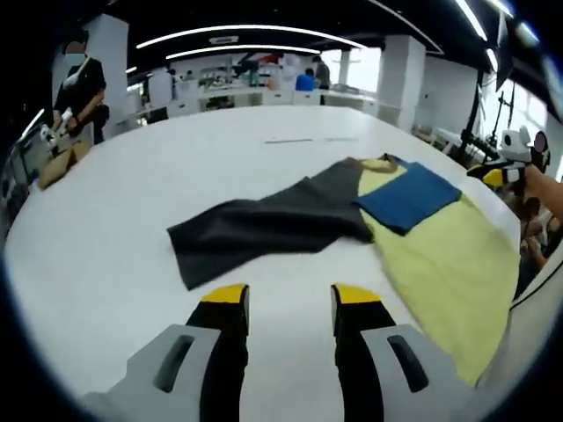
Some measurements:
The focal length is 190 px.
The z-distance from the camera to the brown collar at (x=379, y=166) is 35.9cm.
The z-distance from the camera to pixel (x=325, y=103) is 311.6cm.
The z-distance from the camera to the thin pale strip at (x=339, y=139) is 49.4cm.
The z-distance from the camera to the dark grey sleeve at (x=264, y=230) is 20.0cm.
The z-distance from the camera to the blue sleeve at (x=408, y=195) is 28.6cm.
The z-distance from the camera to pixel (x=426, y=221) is 23.7cm.
